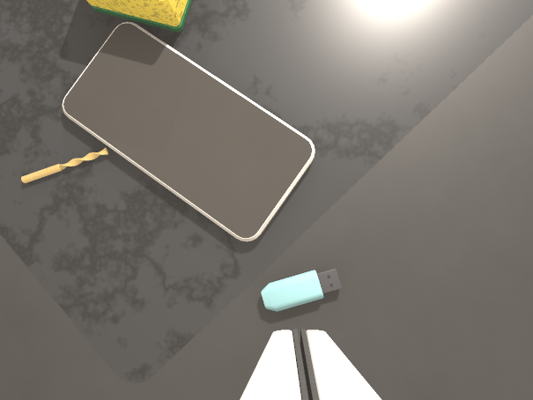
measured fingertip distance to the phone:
7.2 inches.
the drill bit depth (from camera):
10.7 inches.
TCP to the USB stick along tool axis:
4.9 inches.
